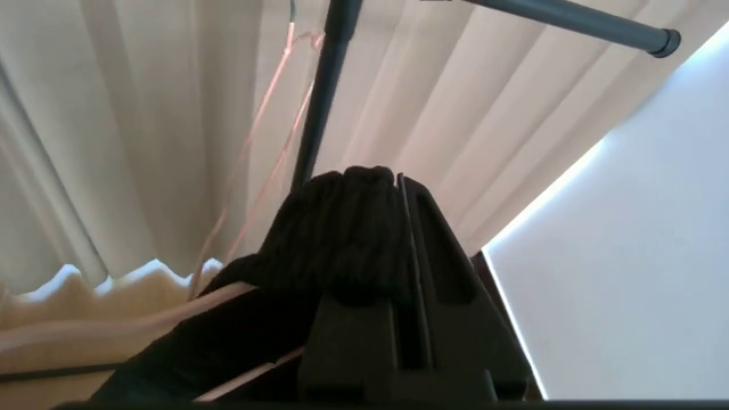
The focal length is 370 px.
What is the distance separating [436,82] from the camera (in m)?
0.817

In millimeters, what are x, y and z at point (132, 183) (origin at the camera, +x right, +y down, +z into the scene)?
(-557, -57, 885)

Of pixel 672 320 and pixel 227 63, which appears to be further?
pixel 672 320

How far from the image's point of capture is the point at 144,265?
45.86 inches

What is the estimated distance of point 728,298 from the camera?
81.5cm

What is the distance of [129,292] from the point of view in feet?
3.600

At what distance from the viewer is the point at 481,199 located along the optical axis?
4.162 feet

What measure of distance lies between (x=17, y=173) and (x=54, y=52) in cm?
35.4

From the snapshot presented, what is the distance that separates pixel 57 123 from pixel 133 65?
21.9 centimetres

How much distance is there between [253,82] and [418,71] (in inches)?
13.46

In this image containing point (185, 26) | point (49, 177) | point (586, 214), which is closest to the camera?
point (185, 26)

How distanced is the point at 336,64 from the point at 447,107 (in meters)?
0.657

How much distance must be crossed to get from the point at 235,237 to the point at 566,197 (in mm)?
1049

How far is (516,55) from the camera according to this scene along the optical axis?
79.2 centimetres

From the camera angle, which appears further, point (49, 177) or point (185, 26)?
point (49, 177)

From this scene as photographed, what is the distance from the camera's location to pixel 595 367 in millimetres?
1030

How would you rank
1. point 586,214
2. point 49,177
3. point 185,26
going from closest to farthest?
point 185,26, point 49,177, point 586,214

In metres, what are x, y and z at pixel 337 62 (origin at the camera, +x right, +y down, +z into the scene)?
(-0.019, -0.112, 0.284)

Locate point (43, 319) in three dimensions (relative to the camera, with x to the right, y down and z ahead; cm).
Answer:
(-87.2, 30.7, 99.3)

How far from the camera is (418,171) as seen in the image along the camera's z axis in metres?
1.083

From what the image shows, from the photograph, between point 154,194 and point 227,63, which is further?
point 154,194

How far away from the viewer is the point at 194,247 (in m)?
1.176

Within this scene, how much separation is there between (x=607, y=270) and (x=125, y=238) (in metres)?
1.393
